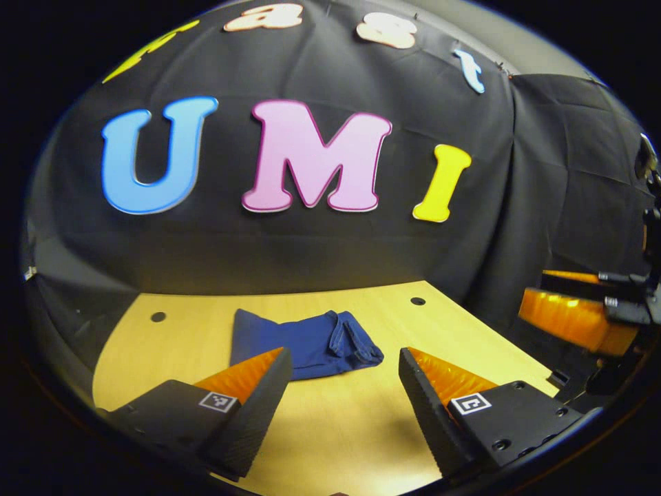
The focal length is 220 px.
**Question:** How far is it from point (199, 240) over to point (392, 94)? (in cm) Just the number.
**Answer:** 61.8

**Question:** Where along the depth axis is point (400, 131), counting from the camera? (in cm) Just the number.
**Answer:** 45.8

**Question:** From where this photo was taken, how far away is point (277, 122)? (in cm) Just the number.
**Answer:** 37.6

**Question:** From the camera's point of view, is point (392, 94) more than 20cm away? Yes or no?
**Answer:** yes

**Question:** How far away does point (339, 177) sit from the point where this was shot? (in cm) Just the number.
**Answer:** 47.9

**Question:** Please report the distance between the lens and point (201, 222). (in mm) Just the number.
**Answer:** 464

